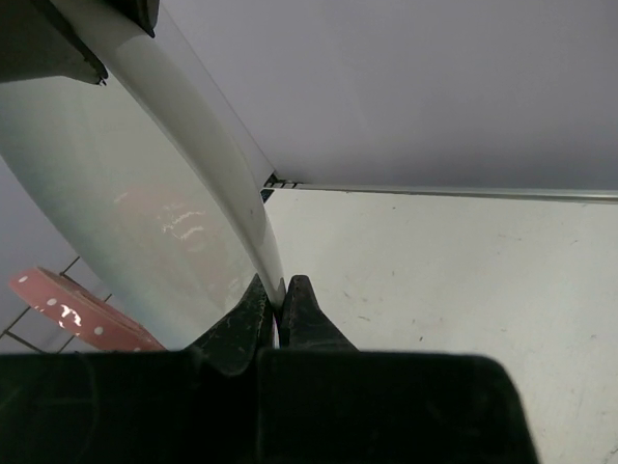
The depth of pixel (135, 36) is 4 inches.
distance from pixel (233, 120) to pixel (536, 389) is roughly 23 inches
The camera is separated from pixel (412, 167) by 22 inches.
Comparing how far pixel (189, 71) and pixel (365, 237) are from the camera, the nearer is pixel (365, 237).
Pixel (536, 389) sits 13 inches from the camera.
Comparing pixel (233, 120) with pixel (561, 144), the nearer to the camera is pixel (561, 144).
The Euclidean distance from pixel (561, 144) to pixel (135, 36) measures 18 inches.
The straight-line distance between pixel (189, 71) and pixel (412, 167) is 14 inches.
